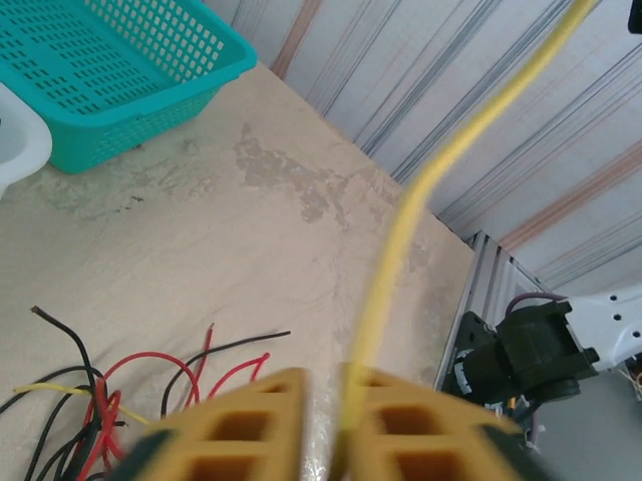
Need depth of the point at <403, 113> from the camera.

66.3cm

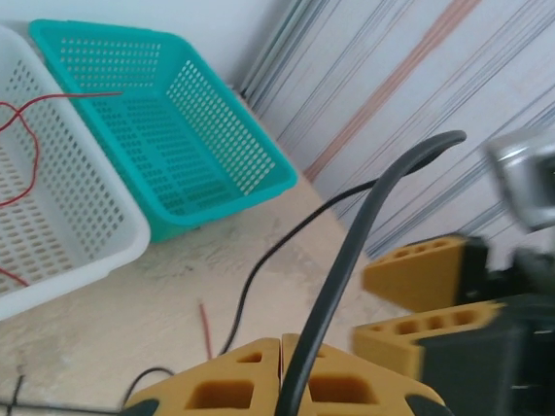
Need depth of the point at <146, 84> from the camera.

67.5cm

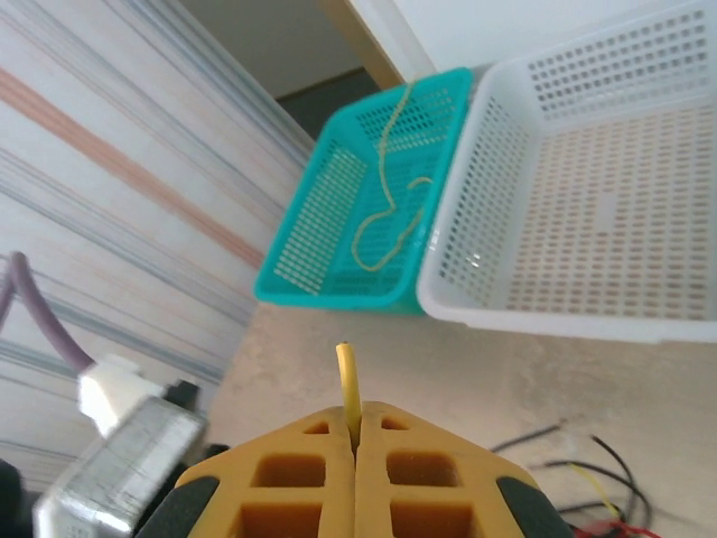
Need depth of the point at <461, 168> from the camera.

48.4cm

